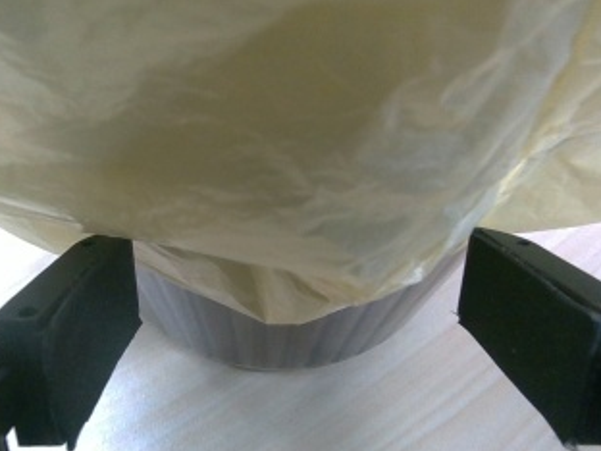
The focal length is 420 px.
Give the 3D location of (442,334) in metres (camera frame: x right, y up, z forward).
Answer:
(0.063, -0.049, 0.196)

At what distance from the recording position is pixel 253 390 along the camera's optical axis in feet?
0.566

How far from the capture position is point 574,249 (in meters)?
0.233

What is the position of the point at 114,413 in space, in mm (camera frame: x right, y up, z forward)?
(-74, -75, 160)

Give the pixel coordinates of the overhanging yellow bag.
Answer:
[235,137]

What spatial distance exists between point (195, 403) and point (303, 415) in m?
0.044

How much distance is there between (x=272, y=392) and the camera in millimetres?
173

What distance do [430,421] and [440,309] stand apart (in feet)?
0.168

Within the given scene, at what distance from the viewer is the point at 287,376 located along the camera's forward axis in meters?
0.177

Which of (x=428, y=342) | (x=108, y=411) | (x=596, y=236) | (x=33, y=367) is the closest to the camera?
(x=33, y=367)

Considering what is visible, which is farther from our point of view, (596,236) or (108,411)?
(596,236)

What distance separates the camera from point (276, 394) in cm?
17.3

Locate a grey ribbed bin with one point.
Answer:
(274,326)

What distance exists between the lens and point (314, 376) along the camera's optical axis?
179mm

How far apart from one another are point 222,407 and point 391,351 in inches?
3.03

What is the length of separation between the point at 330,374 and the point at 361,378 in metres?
0.013

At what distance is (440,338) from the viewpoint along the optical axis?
0.640 ft

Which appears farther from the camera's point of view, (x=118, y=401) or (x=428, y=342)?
(x=428, y=342)

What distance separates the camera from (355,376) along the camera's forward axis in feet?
0.592
